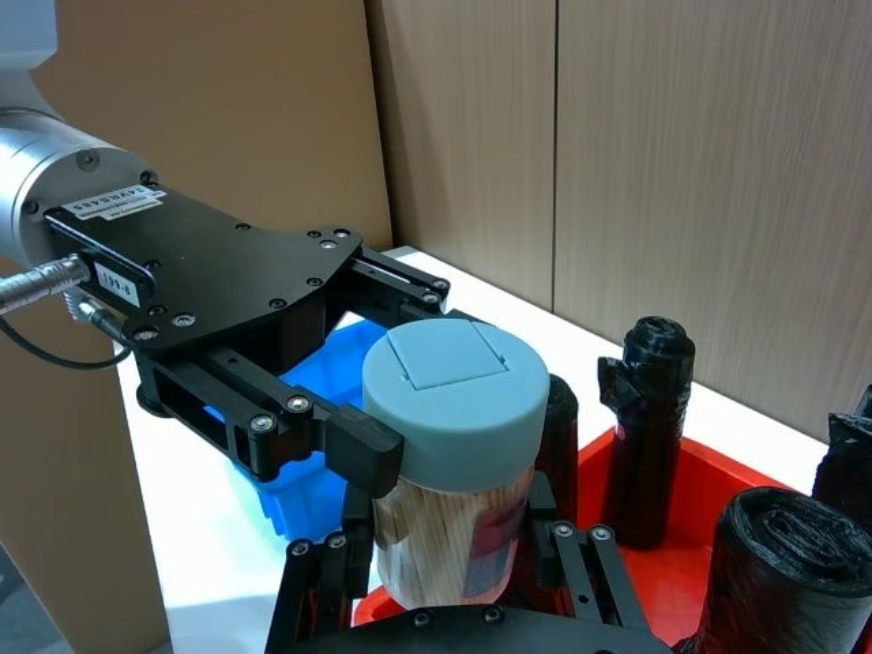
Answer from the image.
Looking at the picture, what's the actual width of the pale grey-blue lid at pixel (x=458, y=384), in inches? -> about 1.7 inches
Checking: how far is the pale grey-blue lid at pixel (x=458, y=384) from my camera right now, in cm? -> about 12.6 centimetres
